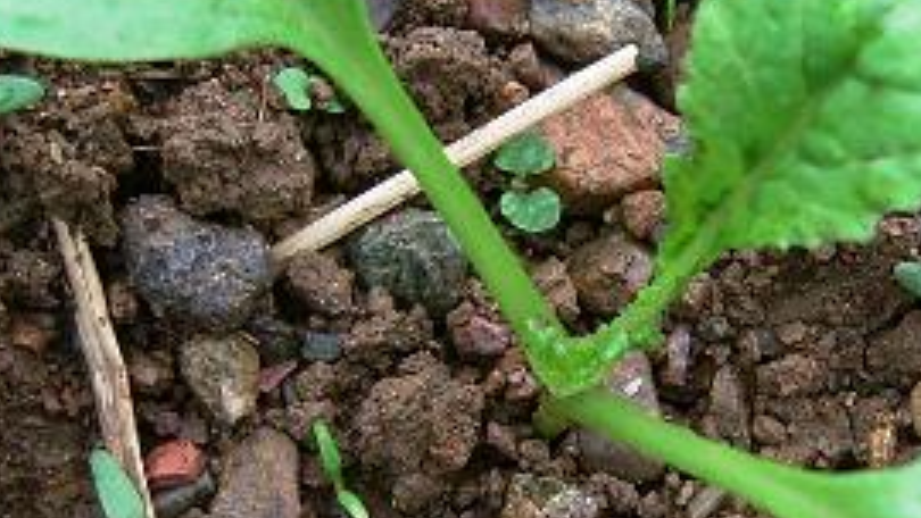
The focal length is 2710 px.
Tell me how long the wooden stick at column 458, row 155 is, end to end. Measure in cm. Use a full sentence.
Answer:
Physically, the wooden stick at column 458, row 155 is about 2 centimeters in length.
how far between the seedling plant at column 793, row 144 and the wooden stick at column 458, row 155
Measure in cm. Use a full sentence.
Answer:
Taking depth into account, the seedling plant at column 793, row 144 and the wooden stick at column 458, row 155 are 2 centimeters apart.
